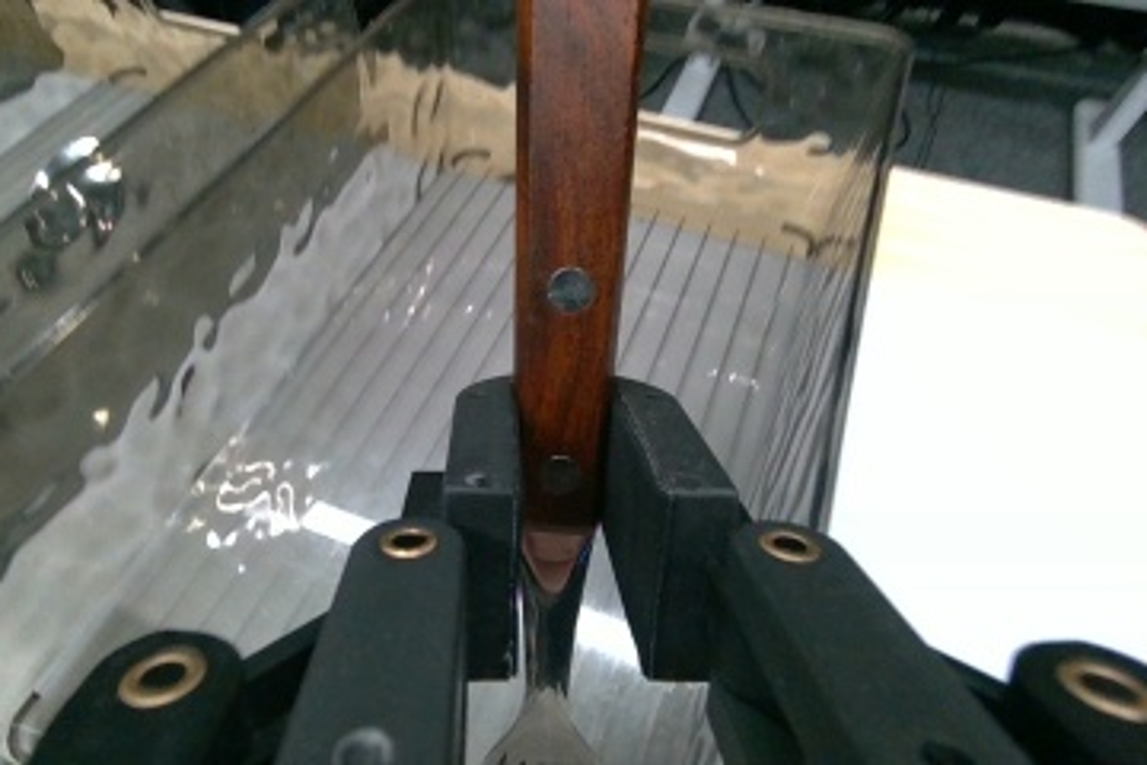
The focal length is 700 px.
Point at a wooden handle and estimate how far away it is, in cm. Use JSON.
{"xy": [578, 33], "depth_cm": 6.9}
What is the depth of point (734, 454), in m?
0.20
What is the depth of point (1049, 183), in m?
1.24
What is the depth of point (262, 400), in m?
0.22
